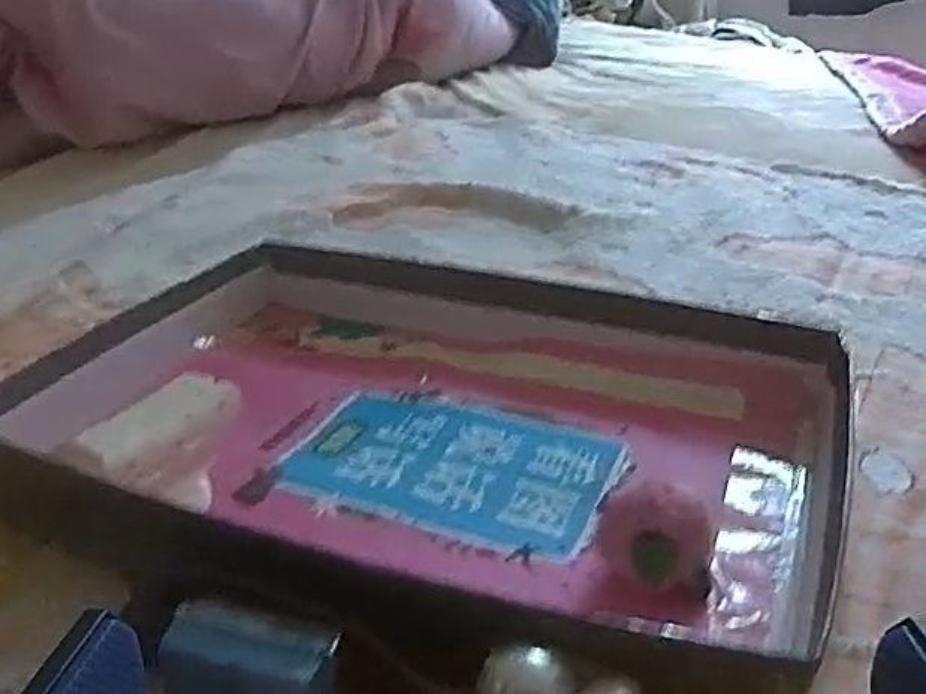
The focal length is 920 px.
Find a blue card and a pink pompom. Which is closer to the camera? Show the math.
Blue card: at (468, 473), depth ≈ 34.3 cm
Pink pompom: at (651, 527), depth ≈ 27.2 cm
Comparison: 27.2 < 34.3
Closer: pink pompom
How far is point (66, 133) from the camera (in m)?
0.761
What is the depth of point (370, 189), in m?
0.679
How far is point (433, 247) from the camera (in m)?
0.581
